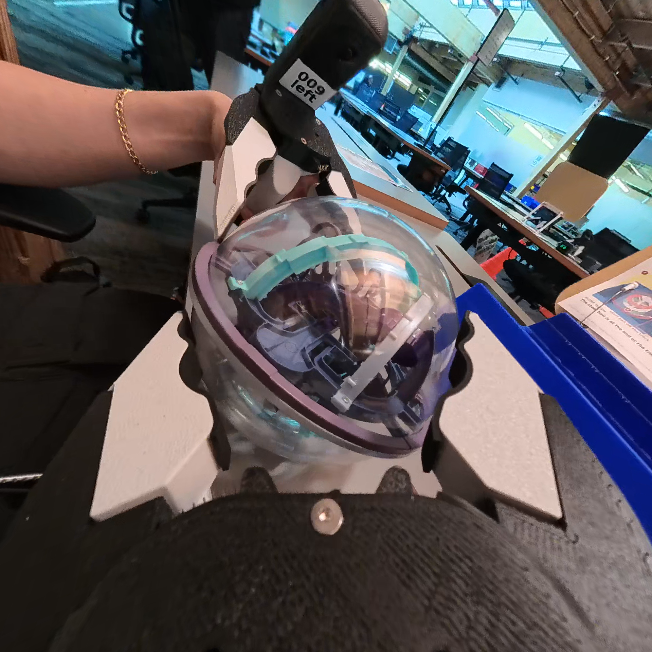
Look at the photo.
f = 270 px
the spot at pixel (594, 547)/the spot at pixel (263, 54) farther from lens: The spot at pixel (263, 54).
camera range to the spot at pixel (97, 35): 3.2 meters.
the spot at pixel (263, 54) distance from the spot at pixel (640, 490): 3.2 meters.
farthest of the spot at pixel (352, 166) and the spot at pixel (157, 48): The spot at pixel (157, 48).
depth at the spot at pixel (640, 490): 0.2 meters.
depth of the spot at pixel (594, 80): 4.8 meters.
